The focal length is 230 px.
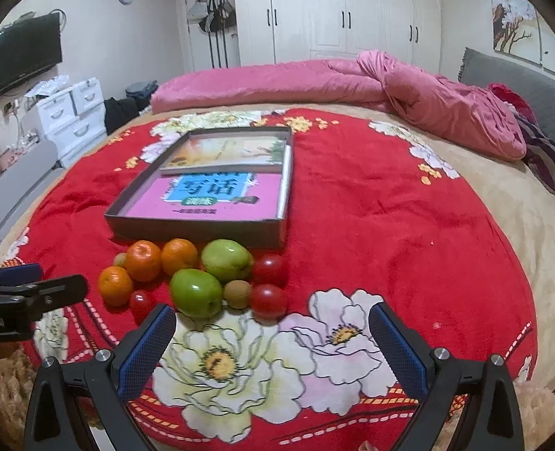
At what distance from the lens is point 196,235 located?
0.23m

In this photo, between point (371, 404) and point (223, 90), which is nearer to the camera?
point (371, 404)

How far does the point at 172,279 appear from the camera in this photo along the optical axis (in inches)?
7.29

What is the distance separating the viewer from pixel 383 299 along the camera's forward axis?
17.8 centimetres

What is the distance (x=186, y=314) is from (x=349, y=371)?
0.14 metres

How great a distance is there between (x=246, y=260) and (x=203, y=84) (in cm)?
86.1

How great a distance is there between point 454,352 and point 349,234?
0.17 meters

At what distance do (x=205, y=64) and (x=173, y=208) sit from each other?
3.53 m

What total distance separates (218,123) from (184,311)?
0.51 m

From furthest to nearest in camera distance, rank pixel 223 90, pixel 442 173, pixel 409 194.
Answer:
pixel 223 90
pixel 442 173
pixel 409 194

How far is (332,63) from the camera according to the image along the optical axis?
1.02 meters

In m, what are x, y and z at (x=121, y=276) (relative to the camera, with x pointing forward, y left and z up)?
(0.187, 0.155, -0.048)

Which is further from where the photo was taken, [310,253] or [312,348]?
[310,253]

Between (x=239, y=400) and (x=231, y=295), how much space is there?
0.09 metres

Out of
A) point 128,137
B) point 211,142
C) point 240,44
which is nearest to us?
point 211,142

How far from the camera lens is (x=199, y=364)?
0.492ft

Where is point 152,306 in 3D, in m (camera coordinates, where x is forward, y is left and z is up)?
(0.176, 0.112, -0.071)

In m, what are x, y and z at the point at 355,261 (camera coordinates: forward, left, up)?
(0.211, -0.074, -0.034)

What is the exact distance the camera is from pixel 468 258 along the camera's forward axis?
0.655ft

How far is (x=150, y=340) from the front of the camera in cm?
7.4

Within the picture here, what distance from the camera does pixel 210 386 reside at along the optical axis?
138mm

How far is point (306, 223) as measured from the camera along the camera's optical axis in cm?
25.7
